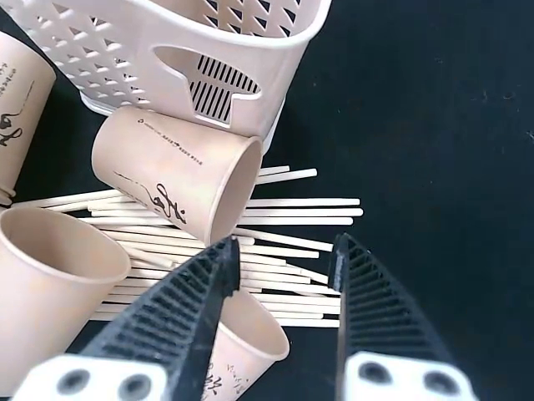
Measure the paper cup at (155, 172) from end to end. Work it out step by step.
True size ≈ 10.2 cm
Opposite edges: (91, 157), (251, 195)
Size in the image = √((251 − 91)² + (195 − 157)²) = 164 px
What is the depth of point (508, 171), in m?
0.299
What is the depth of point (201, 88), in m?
0.280
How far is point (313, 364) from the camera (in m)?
0.269
